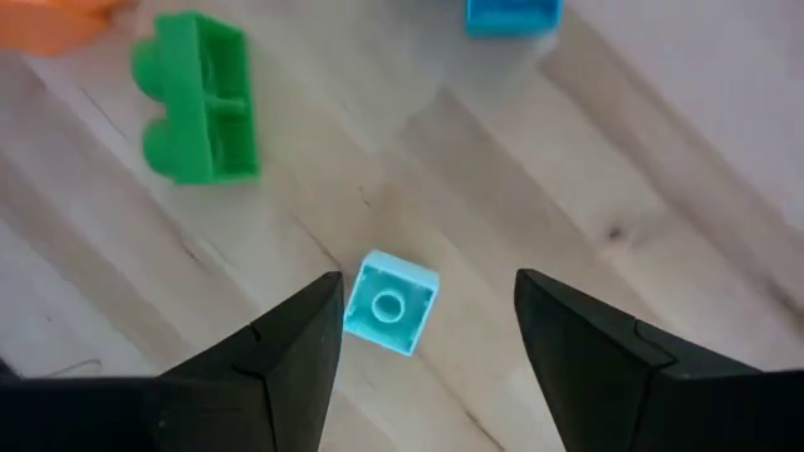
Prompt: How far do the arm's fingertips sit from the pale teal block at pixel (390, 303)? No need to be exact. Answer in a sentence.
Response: The gap from the gripper tips to the pale teal block at pixel (390, 303) is around 6 centimeters.

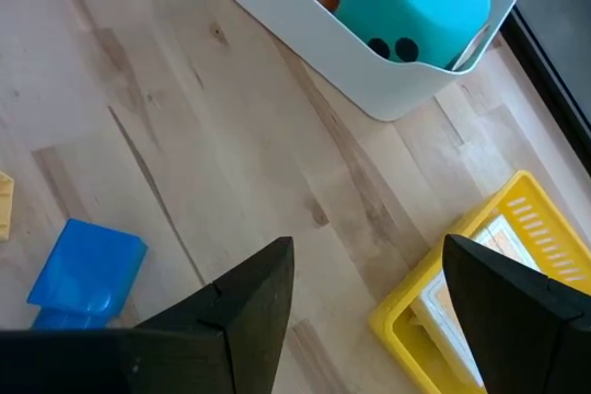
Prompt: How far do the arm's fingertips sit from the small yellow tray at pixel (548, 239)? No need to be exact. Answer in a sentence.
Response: The gap from the gripper tips to the small yellow tray at pixel (548, 239) is around 20 centimeters.

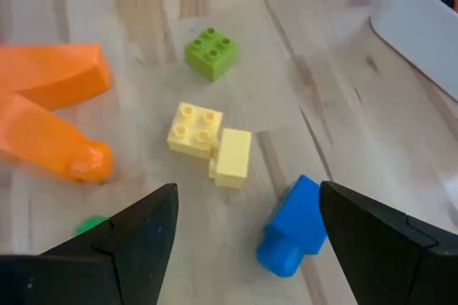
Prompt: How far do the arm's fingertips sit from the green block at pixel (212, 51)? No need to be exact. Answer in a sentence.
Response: The gap from the gripper tips to the green block at pixel (212, 51) is around 15 centimeters.

